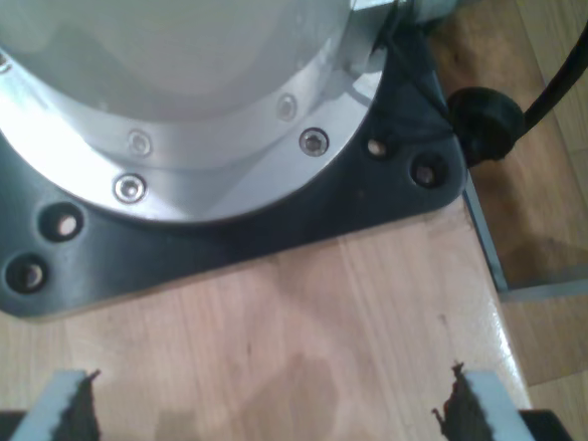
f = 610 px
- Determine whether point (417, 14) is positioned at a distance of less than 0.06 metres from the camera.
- No.
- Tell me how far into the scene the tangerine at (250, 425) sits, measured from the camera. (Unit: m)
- Can't see any tangerine.
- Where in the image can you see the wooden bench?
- (318, 316)
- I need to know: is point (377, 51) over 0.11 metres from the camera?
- Yes.
